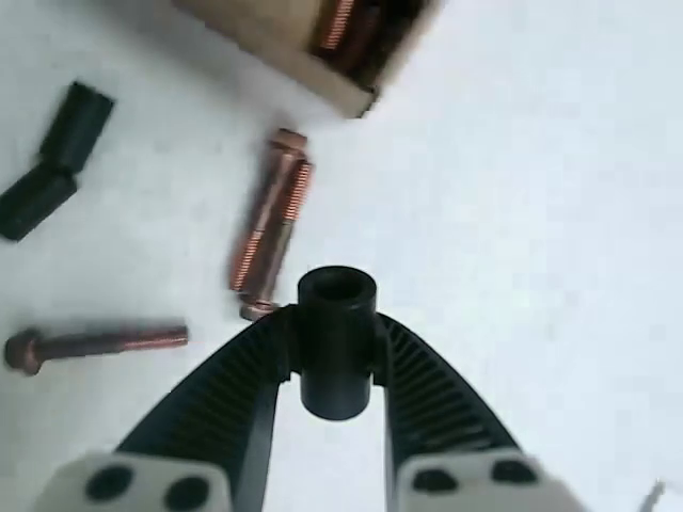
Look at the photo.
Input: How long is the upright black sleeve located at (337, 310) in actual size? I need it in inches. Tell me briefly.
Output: 1.7 inches or so.
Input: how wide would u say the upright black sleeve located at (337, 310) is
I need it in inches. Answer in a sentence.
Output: My estimate is 0.9 inches.
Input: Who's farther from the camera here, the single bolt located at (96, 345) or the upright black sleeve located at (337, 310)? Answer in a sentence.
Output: I think the single bolt.
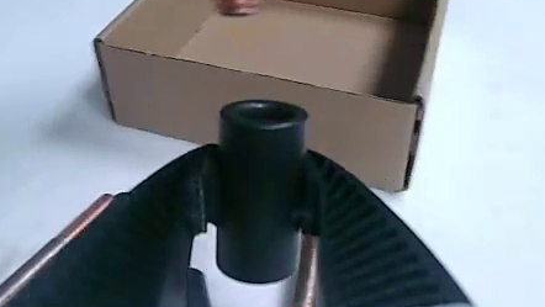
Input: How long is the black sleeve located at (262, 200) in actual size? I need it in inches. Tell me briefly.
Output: 1.7 inches or so.
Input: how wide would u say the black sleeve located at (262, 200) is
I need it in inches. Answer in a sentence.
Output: My estimate is 0.7 inches.
